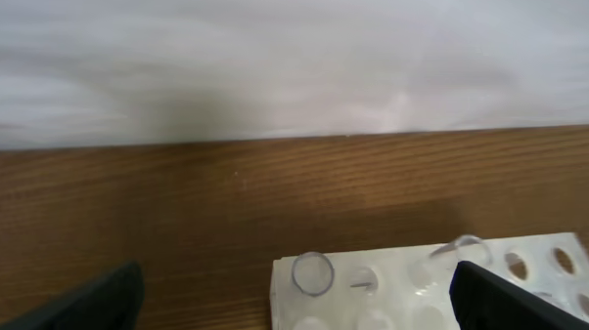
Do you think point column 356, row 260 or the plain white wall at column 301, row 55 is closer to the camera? point column 356, row 260
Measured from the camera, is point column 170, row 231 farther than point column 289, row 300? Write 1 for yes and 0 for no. 1
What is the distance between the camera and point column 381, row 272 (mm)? 163
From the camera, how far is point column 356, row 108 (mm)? 291
